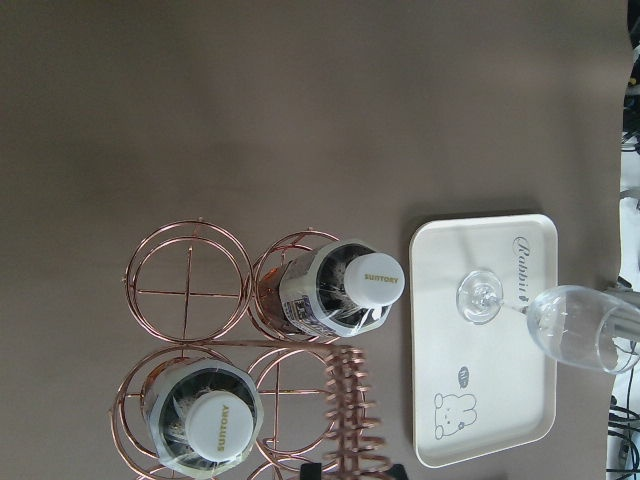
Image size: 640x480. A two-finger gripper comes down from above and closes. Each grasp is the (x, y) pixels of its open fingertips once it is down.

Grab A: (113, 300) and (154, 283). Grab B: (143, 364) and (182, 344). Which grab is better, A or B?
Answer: A

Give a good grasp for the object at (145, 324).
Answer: [[118, 308], [152, 298]]

